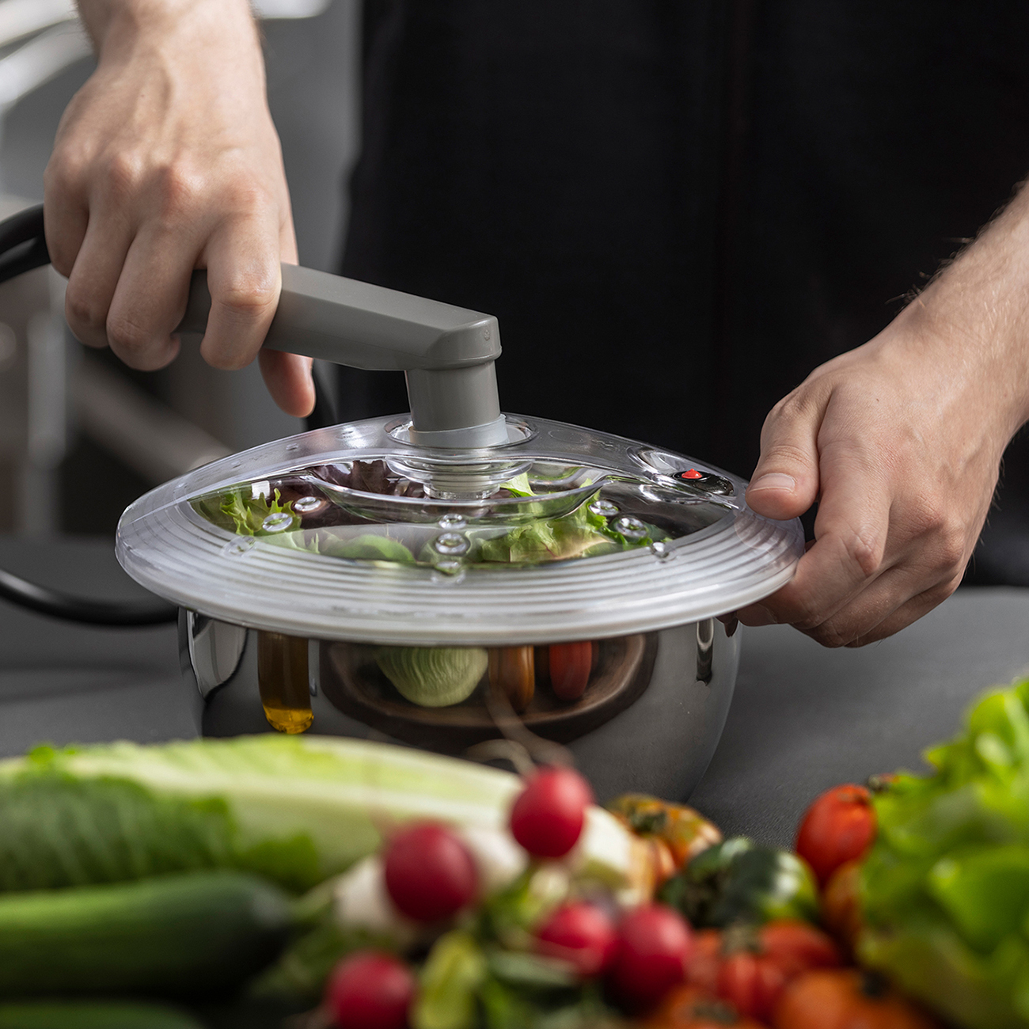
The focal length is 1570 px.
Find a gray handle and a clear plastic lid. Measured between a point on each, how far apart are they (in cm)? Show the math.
Gray handle: pixel (390, 345), depth ≈ 68.3 cm
Clear plastic lid: pixel (457, 539), depth ≈ 60.6 cm
Offset across the image ≈ 8.9 cm
Depth offset = 68.3 - 60.6 = 7.7 cm
Straight-line distance = √(offset across the image² + depth offset²) = √(8.9² + 7.7²) = 11.8 cm
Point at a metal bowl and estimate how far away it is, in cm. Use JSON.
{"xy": [599, 726], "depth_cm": 60.1}
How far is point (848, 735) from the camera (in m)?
0.786
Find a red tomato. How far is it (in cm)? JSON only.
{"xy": [770, 963], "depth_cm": 47.0}
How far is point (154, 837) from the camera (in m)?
0.485
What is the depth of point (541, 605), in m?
0.566
